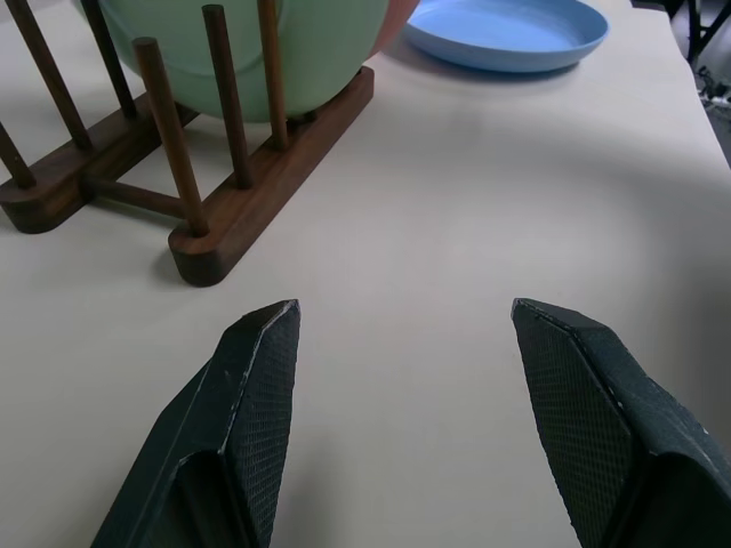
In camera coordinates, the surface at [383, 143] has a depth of 29.2cm.
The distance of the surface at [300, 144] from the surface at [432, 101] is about 13.3cm.
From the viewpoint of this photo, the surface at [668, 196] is 26.6cm away.
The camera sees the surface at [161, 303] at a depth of 19.3cm.
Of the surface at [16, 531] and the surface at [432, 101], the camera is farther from the surface at [432, 101].
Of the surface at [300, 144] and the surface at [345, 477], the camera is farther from the surface at [300, 144].
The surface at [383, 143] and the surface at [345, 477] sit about 21.3cm from each other.
